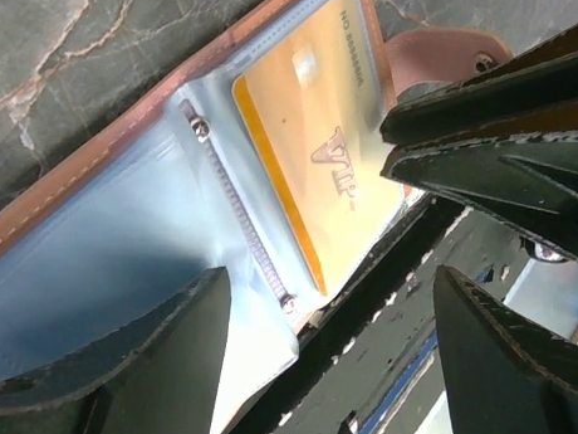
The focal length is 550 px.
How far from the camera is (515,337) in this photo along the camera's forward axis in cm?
9.1

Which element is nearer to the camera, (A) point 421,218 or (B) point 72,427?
(B) point 72,427

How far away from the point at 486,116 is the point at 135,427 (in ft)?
0.444

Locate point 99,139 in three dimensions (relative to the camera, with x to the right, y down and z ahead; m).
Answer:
(-0.040, -0.016, 0.119)

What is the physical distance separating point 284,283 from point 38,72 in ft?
0.315

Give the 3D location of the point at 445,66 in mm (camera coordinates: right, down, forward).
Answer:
(56, -54, 191)

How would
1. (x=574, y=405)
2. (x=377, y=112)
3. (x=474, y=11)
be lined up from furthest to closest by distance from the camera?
(x=474, y=11) > (x=377, y=112) > (x=574, y=405)

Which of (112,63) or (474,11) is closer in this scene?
(112,63)

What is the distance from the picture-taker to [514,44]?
28.2cm

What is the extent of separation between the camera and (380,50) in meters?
0.178

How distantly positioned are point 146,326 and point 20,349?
0.102ft

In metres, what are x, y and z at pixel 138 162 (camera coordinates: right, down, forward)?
(-0.033, -0.012, 0.124)

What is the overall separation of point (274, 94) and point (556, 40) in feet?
0.290

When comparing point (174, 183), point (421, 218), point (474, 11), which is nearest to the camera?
point (174, 183)

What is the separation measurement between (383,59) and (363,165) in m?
0.036

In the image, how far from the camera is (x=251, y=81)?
139mm

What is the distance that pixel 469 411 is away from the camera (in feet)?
0.350

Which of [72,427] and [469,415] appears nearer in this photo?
[72,427]

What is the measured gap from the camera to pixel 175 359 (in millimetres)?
100

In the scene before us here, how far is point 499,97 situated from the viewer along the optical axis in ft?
0.535

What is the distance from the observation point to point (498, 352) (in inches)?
3.43

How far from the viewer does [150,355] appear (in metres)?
0.090
